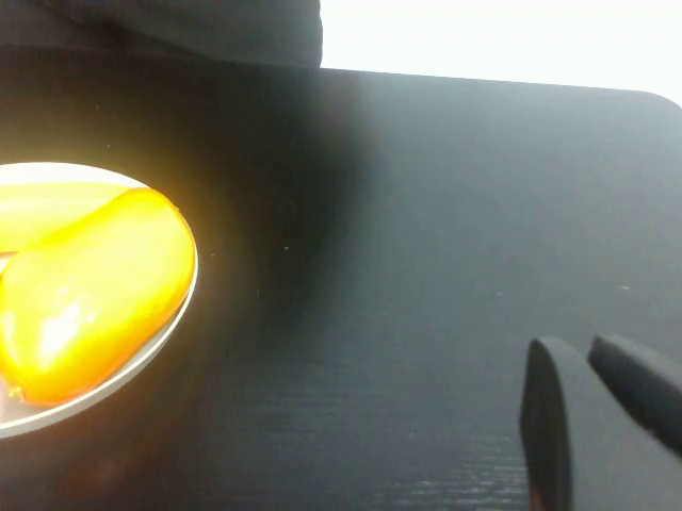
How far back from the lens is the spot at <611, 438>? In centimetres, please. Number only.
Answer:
8.1
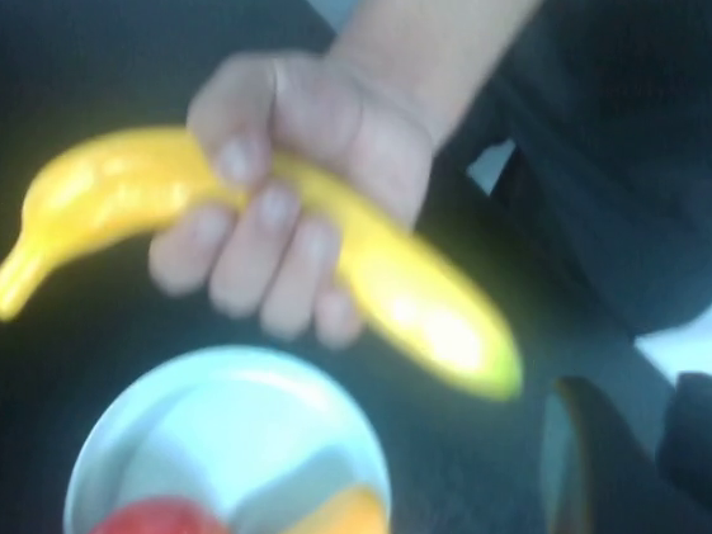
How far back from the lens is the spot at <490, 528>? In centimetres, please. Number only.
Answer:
49.6
